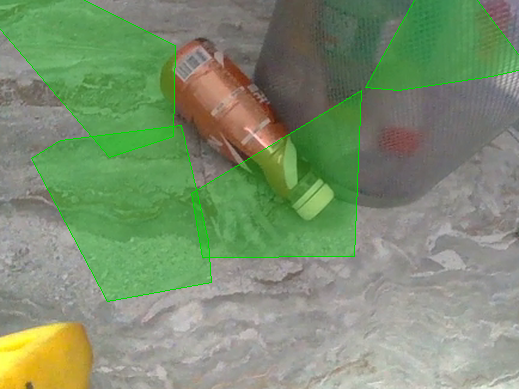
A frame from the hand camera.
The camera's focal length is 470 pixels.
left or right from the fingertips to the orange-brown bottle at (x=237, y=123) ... left
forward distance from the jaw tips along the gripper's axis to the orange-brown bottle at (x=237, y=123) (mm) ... 261
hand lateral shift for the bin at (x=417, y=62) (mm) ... 69 right
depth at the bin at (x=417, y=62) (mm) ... 301
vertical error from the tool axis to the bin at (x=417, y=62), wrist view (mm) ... 4 up
